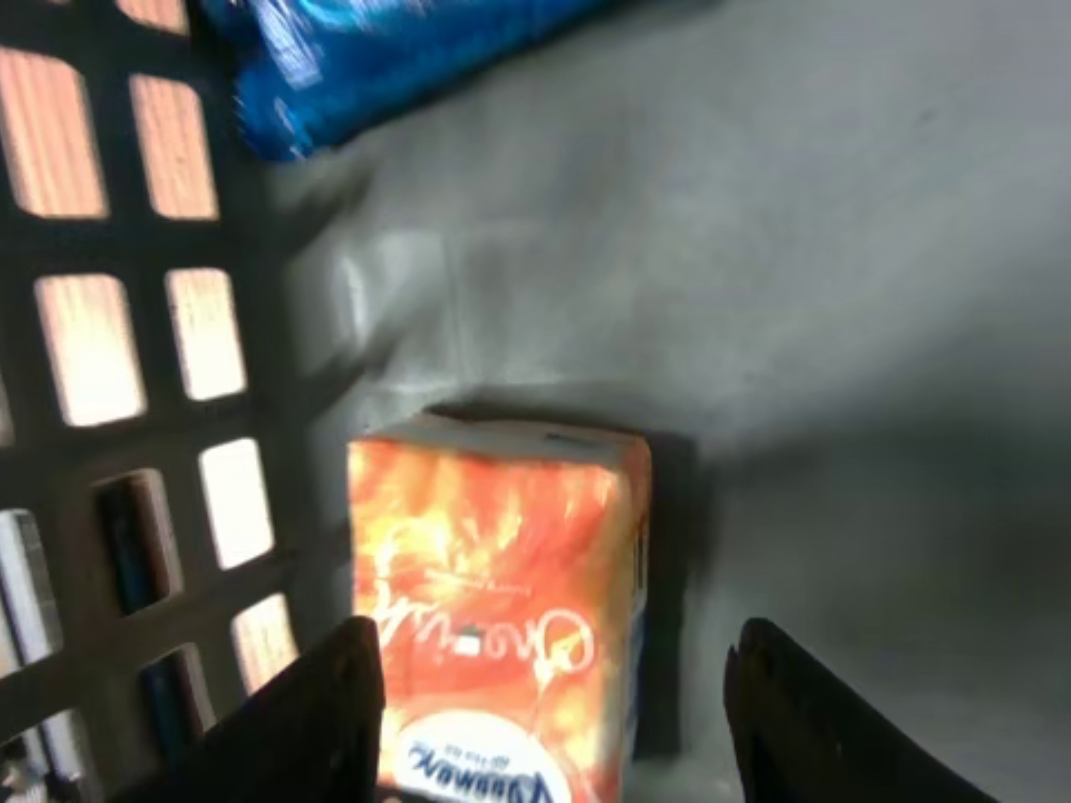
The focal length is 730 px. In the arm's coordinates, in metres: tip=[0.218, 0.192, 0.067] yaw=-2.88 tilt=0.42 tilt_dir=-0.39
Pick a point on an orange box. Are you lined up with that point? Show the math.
Orange box: at (496, 505)
Going straight down, the gripper lands at: (601, 573)
Offset right in the picture ≈ -0.019 m
Offset up in the picture ≈ 0.010 m
Picture right, in the arm's axes = (cos(yaw), sin(yaw)) = (cos(-2.88), sin(-2.88)) = (-0.966, -0.259)
Picture up, in the arm's axes = (-sin(yaw), cos(yaw)) = (0.259, -0.966)
Move = offset right × picture right + offset up × picture up = -0.019 × (-0.966, -0.259) + 0.010 × (0.259, -0.966) = (0.021, -0.005) m
New position = tip + move = (0.218, 0.192) + (0.021, -0.005) = (0.239, 0.187) m
Length of the move = √(0.021² + (-0.005)²) = 0.022 m
Lined up (within 0.02 m)? 0.022 ≥ 0.02, so no
